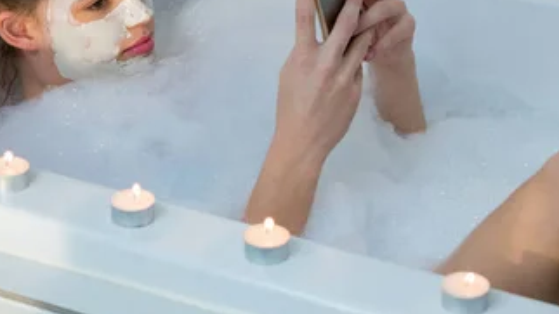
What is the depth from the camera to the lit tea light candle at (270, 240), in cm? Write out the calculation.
Edge pixels: (243, 240), (291, 240)
True span across the line of sight ≈ 4.7 cm
Span in the image = 291 - 243 = 48 px
Focal length ≈ 1680 px
Distance = focal length * true span / span in the image = 1680 * 4.7 / 48 = 164.5 cm
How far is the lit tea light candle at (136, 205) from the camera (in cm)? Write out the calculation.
Edge pixels: (110, 206), (156, 206)
True span across the line of sight ≈ 4.7 cm
Span in the image = 156 - 110 = 46 px
Distance = focal length * true span / span in the image = 1680 * 4.7 / 46 = 171.7 cm
